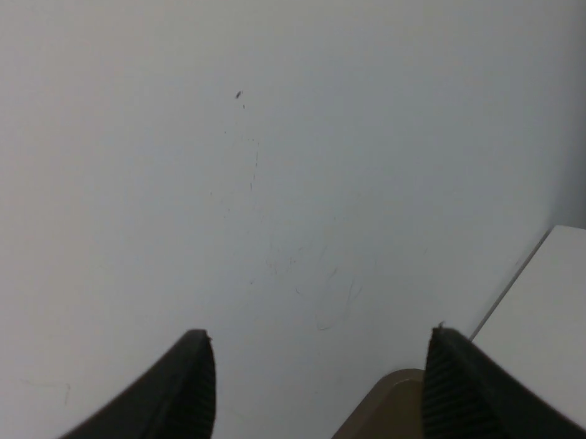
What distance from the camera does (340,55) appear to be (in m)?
0.398

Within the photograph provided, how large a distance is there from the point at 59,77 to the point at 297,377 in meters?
0.282

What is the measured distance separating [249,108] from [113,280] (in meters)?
0.129

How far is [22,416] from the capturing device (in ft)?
0.901

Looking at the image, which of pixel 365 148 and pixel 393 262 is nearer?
pixel 365 148

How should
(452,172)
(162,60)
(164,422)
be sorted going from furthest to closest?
1. (452,172)
2. (162,60)
3. (164,422)

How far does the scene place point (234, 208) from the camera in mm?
352

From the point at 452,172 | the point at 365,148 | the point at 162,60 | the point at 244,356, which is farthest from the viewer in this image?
the point at 452,172

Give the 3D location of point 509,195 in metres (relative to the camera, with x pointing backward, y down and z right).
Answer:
(-0.693, -0.030, 0.268)

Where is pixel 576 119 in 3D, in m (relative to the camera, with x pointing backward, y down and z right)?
(-0.835, -0.149, 0.422)

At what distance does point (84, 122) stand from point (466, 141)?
41.1 cm

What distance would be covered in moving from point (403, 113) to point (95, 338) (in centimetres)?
30.5

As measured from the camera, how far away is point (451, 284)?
61.9 cm

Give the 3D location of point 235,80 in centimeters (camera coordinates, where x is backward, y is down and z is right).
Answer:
(-33.2, -8.2, -3.4)

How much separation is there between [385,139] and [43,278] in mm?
289

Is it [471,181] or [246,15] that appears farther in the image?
[471,181]

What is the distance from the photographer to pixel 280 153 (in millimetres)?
372

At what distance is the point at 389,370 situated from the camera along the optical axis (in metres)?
0.551

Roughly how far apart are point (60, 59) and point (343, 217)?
245 millimetres

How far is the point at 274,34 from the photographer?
0.348m

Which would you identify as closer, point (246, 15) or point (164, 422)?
point (164, 422)

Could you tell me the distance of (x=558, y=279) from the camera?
72.9 centimetres

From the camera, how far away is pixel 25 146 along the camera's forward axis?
251 millimetres
